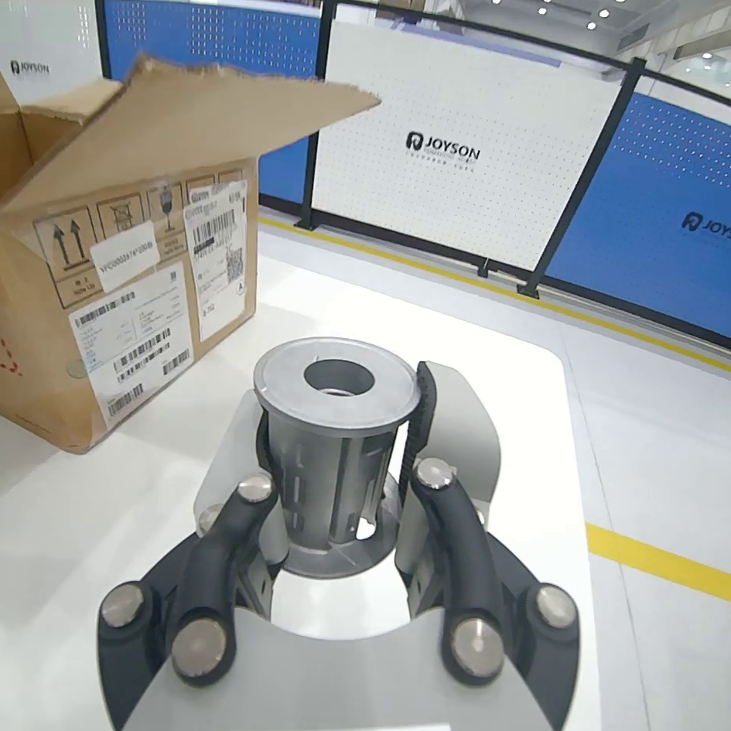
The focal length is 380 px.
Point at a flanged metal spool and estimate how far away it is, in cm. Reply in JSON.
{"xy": [338, 400], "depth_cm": 9.6}
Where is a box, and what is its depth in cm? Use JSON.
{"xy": [39, 274], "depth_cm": 18.3}
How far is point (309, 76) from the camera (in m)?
2.101
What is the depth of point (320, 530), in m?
0.105
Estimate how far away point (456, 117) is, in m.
2.045
